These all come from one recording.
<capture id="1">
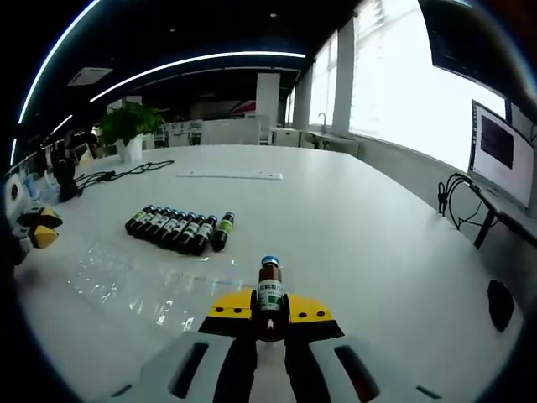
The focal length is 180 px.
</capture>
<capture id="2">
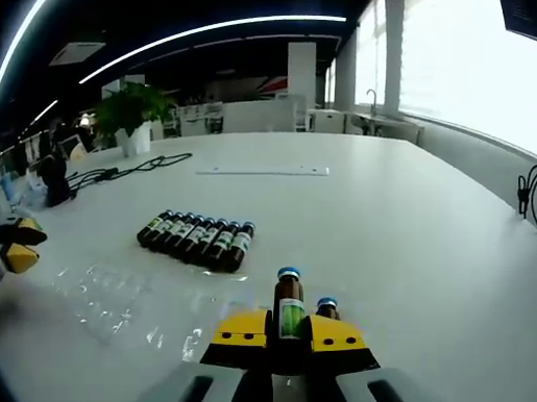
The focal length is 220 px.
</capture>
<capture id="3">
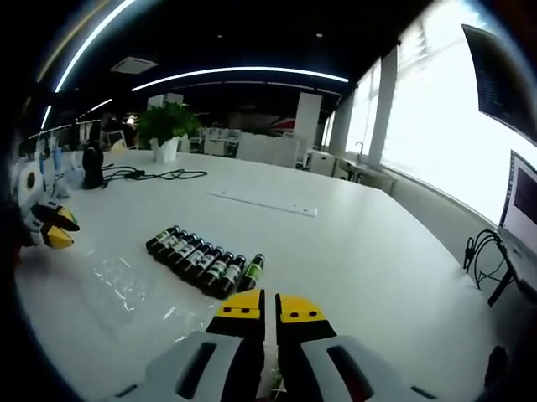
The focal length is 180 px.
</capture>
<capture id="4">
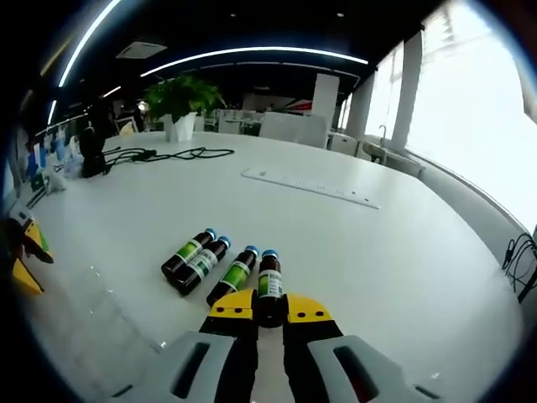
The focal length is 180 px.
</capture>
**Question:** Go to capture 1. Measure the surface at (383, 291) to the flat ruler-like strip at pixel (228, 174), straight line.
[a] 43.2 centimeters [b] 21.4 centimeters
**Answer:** a

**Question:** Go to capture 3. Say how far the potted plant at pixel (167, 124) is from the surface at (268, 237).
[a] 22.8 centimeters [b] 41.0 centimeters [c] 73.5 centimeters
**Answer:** c

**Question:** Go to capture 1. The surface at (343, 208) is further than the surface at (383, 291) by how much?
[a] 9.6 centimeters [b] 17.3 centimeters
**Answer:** b

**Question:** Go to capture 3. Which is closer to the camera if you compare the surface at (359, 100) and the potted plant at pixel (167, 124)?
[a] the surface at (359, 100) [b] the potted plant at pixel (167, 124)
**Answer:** b

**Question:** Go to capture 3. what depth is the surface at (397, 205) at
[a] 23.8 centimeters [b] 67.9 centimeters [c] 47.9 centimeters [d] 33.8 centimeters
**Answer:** b

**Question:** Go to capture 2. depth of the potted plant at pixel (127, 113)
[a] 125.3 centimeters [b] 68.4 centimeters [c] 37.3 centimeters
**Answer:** b

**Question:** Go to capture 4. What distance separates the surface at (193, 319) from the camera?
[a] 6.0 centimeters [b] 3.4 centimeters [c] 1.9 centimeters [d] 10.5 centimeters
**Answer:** d

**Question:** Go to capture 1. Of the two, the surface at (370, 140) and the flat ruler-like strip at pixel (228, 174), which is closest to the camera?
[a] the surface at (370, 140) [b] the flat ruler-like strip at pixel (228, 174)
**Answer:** b

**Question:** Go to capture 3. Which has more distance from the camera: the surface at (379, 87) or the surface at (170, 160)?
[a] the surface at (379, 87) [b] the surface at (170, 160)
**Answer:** a

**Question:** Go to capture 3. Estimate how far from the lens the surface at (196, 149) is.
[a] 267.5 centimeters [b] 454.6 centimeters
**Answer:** b

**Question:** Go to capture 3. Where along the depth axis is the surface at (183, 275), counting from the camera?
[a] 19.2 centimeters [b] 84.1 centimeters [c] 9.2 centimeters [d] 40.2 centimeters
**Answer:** a

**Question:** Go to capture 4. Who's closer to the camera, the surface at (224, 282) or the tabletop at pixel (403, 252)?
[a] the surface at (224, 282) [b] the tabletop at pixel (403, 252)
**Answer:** a

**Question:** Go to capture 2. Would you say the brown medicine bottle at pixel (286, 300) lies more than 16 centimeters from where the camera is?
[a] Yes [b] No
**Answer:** b

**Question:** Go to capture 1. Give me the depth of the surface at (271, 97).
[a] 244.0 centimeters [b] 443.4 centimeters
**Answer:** b

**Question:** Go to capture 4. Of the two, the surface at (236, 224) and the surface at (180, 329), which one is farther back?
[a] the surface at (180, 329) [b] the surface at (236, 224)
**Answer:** b

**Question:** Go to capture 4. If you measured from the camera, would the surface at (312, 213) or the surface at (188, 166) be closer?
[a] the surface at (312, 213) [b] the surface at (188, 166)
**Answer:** a

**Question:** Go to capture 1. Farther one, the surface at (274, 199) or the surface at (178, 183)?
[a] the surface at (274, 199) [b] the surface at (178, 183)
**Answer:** b

